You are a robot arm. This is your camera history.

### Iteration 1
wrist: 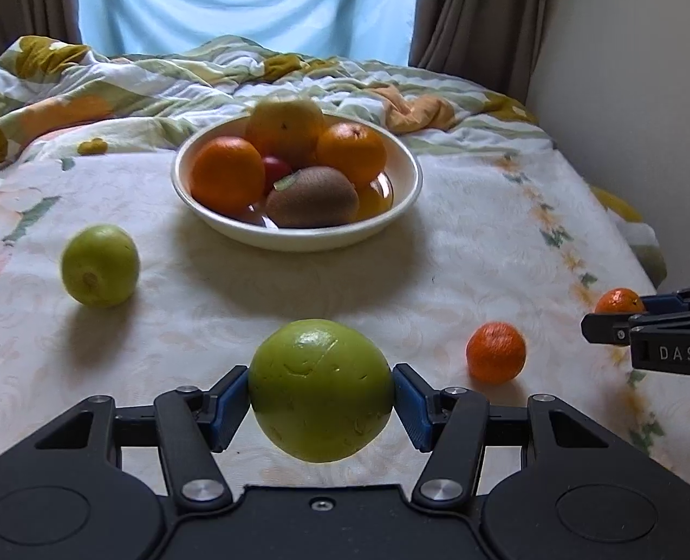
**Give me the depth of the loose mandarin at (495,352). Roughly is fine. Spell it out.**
twenty-one centimetres


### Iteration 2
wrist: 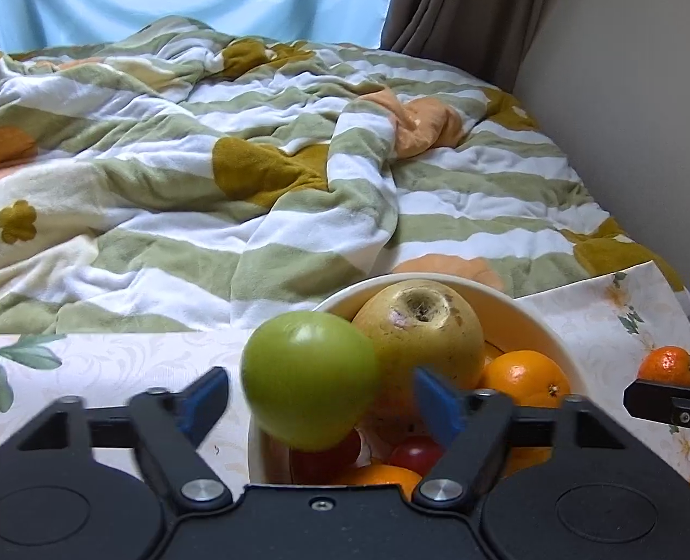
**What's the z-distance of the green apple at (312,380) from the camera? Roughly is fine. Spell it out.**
thirteen centimetres


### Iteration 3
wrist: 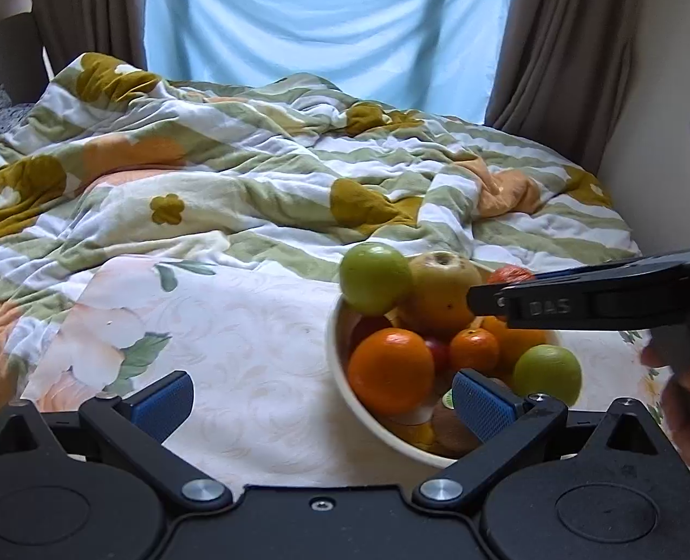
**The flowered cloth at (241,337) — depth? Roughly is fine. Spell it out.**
thirty-one centimetres

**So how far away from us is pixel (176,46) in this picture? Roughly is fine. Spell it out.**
one hundred twenty-three centimetres

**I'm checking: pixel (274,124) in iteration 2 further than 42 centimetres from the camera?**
yes


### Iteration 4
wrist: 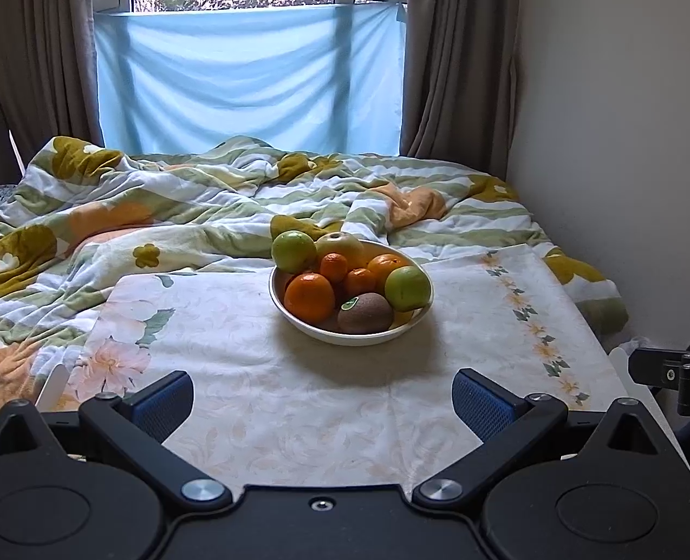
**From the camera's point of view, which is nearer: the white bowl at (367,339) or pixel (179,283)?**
the white bowl at (367,339)

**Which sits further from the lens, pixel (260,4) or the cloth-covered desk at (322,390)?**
pixel (260,4)

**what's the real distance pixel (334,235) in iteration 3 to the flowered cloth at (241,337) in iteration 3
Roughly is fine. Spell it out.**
forty-two centimetres

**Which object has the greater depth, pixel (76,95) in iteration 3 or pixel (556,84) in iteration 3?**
pixel (556,84) in iteration 3

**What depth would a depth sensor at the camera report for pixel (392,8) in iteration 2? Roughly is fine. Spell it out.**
one hundred four centimetres

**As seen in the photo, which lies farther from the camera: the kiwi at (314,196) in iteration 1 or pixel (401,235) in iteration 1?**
pixel (401,235) in iteration 1

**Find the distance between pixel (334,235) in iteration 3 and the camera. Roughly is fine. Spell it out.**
seventy centimetres

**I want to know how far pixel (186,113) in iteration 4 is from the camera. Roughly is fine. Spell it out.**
one hundred forty-eight centimetres

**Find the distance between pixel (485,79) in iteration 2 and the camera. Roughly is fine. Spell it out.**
one hundred seventeen centimetres

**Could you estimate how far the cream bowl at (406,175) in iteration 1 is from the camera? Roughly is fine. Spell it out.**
thirty-two centimetres

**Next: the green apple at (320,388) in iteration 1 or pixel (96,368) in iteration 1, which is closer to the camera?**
the green apple at (320,388) in iteration 1

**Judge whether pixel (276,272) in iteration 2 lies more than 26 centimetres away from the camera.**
yes

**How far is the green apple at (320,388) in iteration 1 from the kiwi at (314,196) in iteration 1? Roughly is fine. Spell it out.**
sixteen centimetres

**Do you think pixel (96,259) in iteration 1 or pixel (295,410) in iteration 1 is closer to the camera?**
pixel (295,410) in iteration 1

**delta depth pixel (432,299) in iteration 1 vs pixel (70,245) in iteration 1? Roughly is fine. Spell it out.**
six centimetres

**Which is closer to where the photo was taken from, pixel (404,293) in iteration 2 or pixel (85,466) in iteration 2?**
pixel (85,466) in iteration 2

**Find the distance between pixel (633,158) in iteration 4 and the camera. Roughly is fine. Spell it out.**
eighty-two centimetres

